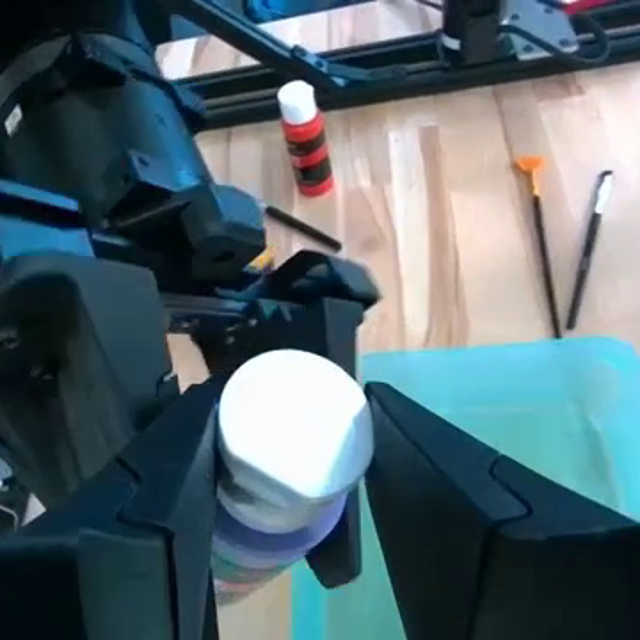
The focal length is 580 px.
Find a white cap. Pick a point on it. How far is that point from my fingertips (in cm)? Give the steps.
Where the fingertips would meet: pixel (302, 414), depth ≈ 10.9 cm
White cap: pixel (294, 415), depth ≈ 9.7 cm
Ahead = object depth − fingertip depth = 9.7 − 10.9 = -1.2 cm
Right of the fingertips ≈ -0.2 cm
Down from the fingertips ≈ -0.2 cm
Straight-line distance = √(ahead² + right² + down²) = √((-1.2)² + (-0.2)² + (-0.2)²) = 1.2 cm
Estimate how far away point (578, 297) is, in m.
0.40
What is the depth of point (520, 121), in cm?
50.6
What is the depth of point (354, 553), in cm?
14.3
